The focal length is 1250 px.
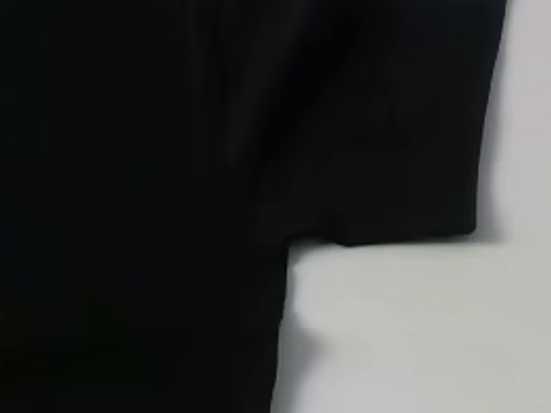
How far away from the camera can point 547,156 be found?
0.507 m

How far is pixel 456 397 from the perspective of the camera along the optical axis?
1.407ft

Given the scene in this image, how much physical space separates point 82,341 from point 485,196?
16.7 cm

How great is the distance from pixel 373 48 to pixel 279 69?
0.161 ft

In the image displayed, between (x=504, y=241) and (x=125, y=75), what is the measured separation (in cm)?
18.1

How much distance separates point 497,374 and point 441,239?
0.212 feet

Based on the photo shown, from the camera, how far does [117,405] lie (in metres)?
0.428

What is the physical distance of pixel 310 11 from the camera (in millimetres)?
533

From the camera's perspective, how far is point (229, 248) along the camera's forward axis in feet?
1.565

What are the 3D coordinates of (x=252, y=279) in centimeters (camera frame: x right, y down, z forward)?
(-0.9, 2.7, 46.7)

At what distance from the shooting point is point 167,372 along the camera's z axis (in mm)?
437

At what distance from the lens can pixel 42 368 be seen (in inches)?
17.29

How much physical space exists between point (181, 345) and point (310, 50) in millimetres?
152

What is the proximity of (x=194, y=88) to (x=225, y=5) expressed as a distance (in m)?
0.051

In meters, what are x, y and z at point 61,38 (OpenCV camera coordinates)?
(-0.096, -0.075, 0.562)

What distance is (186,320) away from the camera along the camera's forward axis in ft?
1.485

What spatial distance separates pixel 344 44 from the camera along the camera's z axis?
54.6 centimetres

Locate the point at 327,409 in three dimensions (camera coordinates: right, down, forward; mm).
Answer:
(18, 70, 427)
